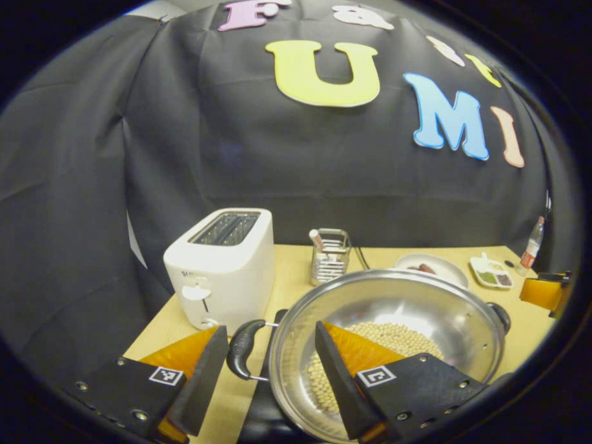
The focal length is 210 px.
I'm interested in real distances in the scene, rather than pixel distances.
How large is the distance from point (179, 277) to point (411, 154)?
667 mm

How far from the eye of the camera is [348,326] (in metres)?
0.231

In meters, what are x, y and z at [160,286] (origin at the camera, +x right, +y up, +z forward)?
(-0.511, -0.281, 0.625)

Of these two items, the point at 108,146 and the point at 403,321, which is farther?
the point at 108,146

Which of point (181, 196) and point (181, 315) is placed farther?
point (181, 196)

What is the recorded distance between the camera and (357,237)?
2.049 ft

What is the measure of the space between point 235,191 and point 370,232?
43.4 cm

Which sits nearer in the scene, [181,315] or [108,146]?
[181,315]

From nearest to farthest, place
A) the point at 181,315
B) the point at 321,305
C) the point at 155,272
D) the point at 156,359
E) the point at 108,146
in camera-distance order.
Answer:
the point at 156,359
the point at 321,305
the point at 181,315
the point at 108,146
the point at 155,272

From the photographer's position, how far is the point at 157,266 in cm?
64.2

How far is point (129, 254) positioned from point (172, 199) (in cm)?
26.2

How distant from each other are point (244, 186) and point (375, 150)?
15.60 inches

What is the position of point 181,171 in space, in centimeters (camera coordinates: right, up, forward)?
(-34.6, 18.0, 54.1)

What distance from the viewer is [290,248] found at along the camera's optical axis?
1.984ft

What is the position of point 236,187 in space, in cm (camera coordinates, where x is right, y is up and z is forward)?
(-17.0, 11.5, 57.1)

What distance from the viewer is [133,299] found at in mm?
485

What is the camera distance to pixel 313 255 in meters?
0.435

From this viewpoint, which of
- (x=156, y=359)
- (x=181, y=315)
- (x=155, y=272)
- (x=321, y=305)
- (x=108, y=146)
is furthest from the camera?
(x=155, y=272)

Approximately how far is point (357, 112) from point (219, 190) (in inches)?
18.91

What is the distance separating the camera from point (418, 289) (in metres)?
0.242

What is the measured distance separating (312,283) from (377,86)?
2.119 feet

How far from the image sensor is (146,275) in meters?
0.577

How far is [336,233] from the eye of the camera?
1.606 ft
